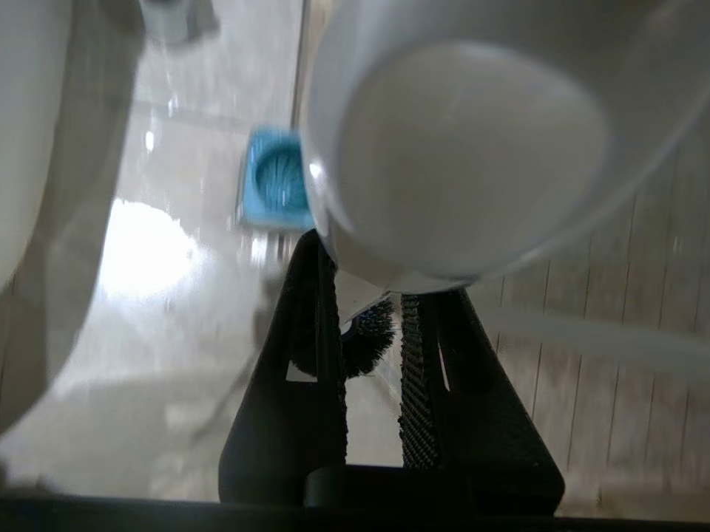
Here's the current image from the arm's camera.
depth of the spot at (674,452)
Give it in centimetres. About 88.0 cm from the camera.
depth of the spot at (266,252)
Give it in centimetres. About 69.5 cm from the camera.
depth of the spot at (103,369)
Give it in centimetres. About 62.4 cm from the camera.
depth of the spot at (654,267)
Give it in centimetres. About 87.9 cm from the camera.
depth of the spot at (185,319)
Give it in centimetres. About 65.8 cm from the camera.
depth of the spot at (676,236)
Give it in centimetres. About 89.4 cm from the camera.
